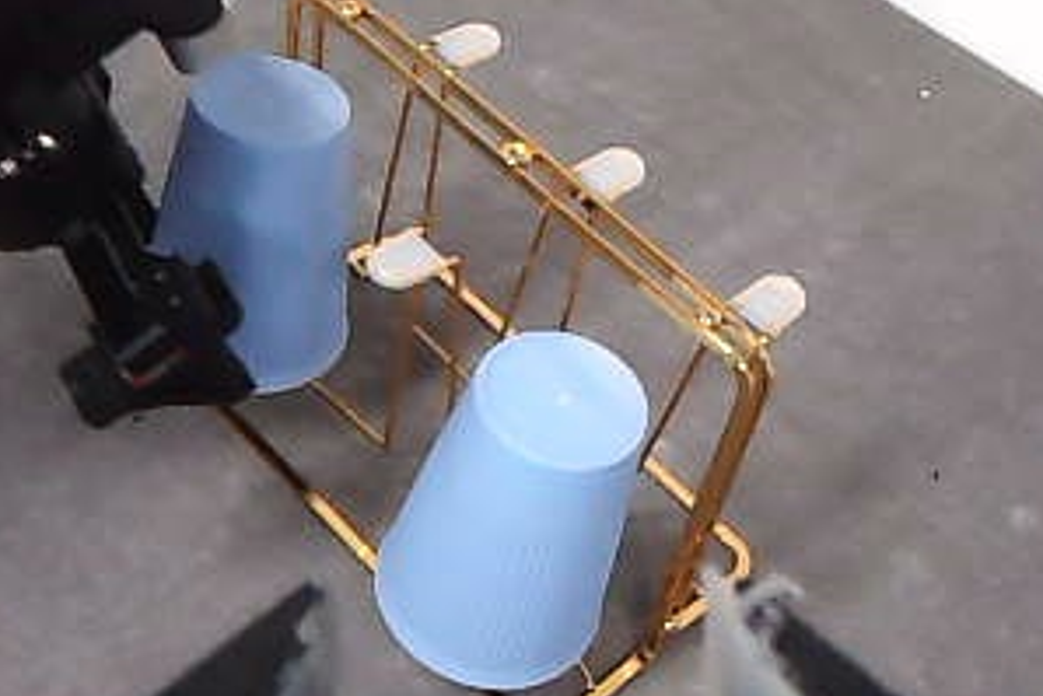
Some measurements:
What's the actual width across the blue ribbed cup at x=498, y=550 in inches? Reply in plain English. The blue ribbed cup at x=498, y=550 is approximately 3 inches in width.
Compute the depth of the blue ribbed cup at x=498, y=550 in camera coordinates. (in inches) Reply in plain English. The distance between the camera and the blue ribbed cup at x=498, y=550 comes out to 19 inches.
